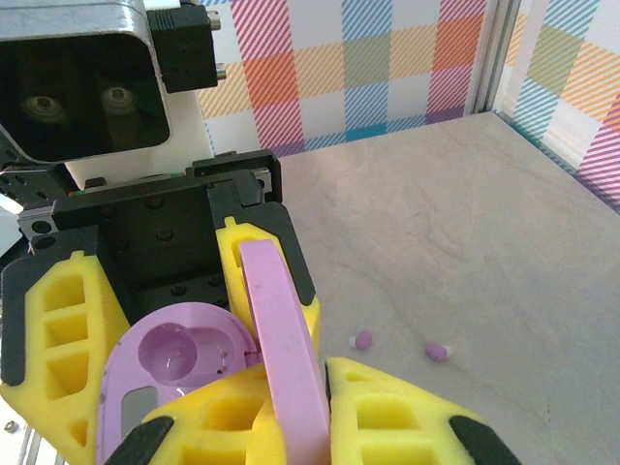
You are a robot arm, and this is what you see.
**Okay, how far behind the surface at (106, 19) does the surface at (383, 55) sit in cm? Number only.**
59.3

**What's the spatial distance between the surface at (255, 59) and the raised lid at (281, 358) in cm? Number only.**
65.1

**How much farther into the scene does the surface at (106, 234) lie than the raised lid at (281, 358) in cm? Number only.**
7.0

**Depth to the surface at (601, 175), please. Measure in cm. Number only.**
56.4

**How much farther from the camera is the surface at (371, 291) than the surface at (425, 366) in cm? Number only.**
7.4

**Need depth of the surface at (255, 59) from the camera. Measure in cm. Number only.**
63.1

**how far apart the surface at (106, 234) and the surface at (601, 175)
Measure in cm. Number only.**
67.5

